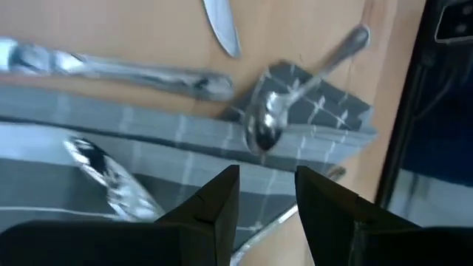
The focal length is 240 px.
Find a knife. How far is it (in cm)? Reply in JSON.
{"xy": [219, 14], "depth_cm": 16.9}
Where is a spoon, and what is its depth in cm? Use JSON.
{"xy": [264, 120], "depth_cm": 18.0}
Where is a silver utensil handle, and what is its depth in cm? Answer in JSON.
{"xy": [355, 41], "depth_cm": 23.2}
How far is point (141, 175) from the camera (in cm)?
15.5
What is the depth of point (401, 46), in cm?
26.0
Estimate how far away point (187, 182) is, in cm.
16.4
